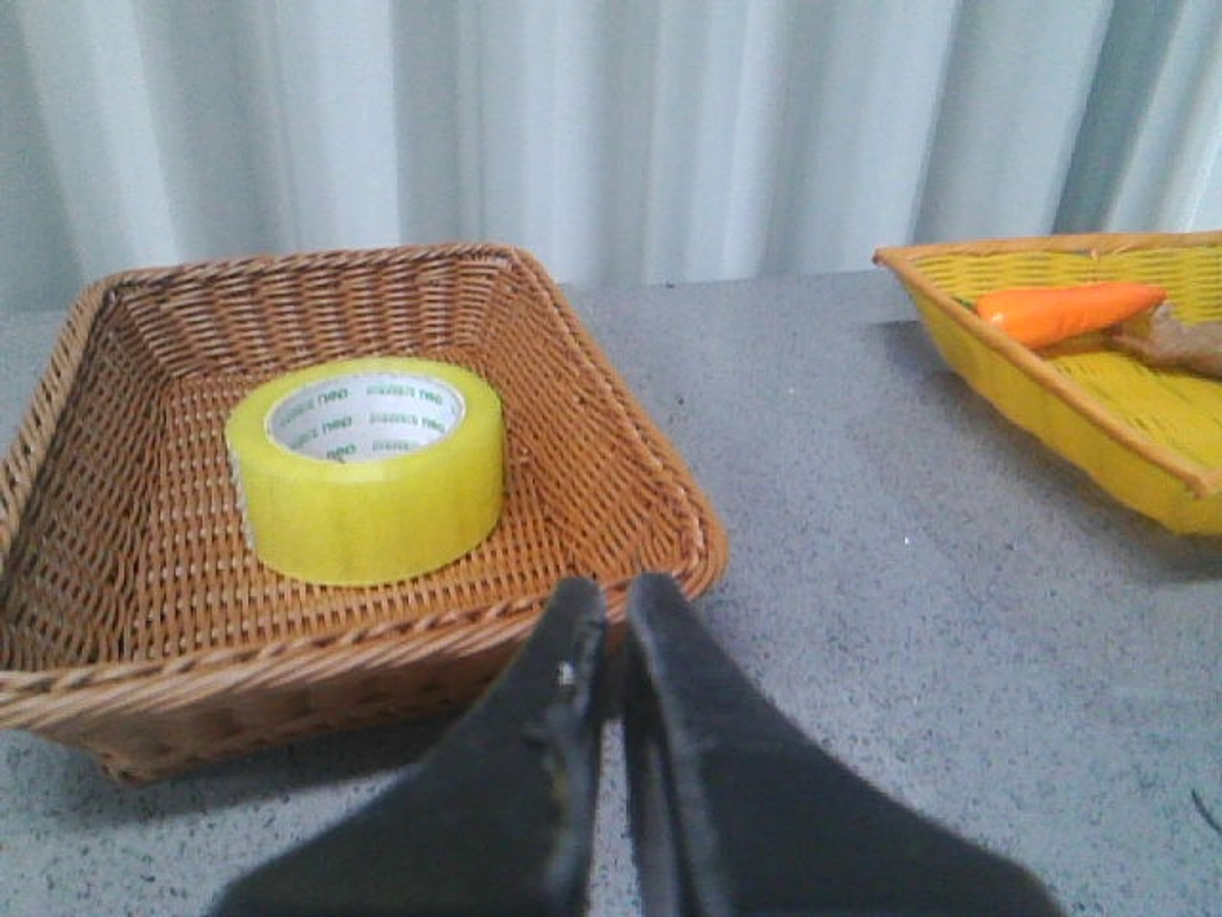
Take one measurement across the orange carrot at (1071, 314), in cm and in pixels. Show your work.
Physical size ≈ 2.9 cm
Endpoints: (1070, 288), (1073, 336)
Size in pixels = √((1073 - 1070)² + (336 - 288)²) = 48 px
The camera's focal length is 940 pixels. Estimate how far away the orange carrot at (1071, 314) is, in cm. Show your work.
Distance = focal length × physical size / size in pixels = 940 × 2.9 / 48 = 56.8 cm
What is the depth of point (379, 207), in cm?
67.5
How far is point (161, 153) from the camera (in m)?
0.61
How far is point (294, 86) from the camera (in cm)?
62.5
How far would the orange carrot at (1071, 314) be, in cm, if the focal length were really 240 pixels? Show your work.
Distance = focal length × physical size / size in pixels = 240 × 2.9 / 48 = 14.5 cm
